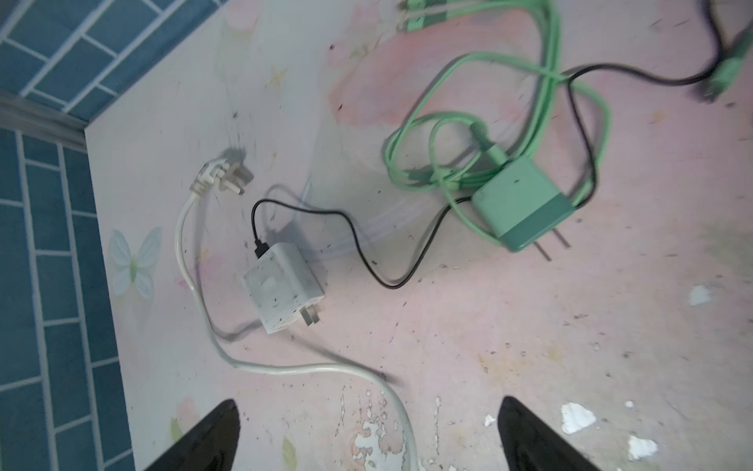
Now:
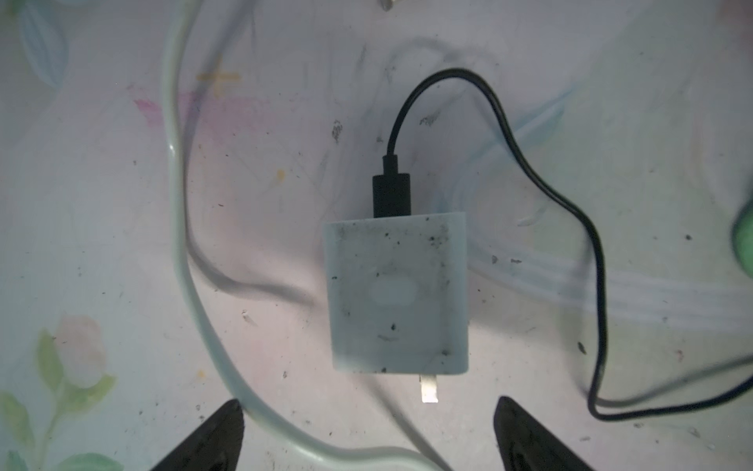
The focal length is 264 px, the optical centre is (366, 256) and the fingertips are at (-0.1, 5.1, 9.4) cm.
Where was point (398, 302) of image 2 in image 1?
[272, 288]
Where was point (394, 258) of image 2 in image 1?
[264, 274]
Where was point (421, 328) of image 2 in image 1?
[284, 293]
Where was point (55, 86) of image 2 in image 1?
[151, 298]
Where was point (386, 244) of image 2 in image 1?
[259, 271]
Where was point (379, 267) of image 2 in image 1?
[261, 280]
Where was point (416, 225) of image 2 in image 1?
[265, 257]
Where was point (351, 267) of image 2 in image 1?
[253, 287]
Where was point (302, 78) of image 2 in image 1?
[228, 234]
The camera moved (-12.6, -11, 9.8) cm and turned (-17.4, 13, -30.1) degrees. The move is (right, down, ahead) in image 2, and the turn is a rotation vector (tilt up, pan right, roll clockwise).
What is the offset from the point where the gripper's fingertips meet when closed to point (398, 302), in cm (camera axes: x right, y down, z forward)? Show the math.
Match in image 1: (272, 288)
Lens distortion: small
With the camera's turn undone = (272, 288) rotated by (17.4, -13, 30.1) degrees = (212, 132)
Parallax in x = 212 - 398 = -186 px
Pixels from centre = 212 - 366 = -154 px
Depth = (focal length * move right - pixels from centre * move ahead) / parallax = (264 * (-12.6) - (-154) * 9.8) / (-186) = (-3326.4 - (-1509.2)) / (-186) = -1817.2 / (-186) = 9.8 cm
Right of the camera = (x - centre x) * depth / focal length = (398 - 366) * 9.8 / 264 = 1.2 cm
Down from the camera = (y - centre y) * depth / focal length = (302 - 256) * 9.8 / 264 = 1.7 cm
From the fingertips = (right, down, depth) - fingertips = (1.2, 1.7, 9.8) - (-0.1, 5.1, 9.4) = (1.3, -3.4, 0.4) cm
Between the fingers? no
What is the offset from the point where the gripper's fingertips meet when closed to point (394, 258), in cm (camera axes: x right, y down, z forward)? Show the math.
Match in image 1: (264, 274)
Lens distortion: small
With the camera's turn undone = (264, 274) rotated by (17.4, -13, 30.1) degrees = (209, 110)
Parallax in x = 209 - 394 = -185 px
Pixels from centre = 209 - 366 = -157 px
Depth = (focal length * move right - pixels from centre * move ahead) / parallax = (264 * (-12.6) - (-157) * 9.8) / (-185) = (-3326.4 - (-1538.6)) / (-185) = -1787.8 / (-185) = 9.7 cm
Right of the camera = (x - centre x) * depth / focal length = (394 - 366) * 9.7 / 264 = 1.0 cm
Down from the camera = (y - centre y) * depth / focal length = (258 - 256) * 9.7 / 264 = 0.1 cm
From the fingertips = (right, down, depth) - fingertips = (1.0, 0.1, 9.7) - (-0.1, 5.1, 9.4) = (1.1, -5.0, 0.3) cm
Between the fingers? no
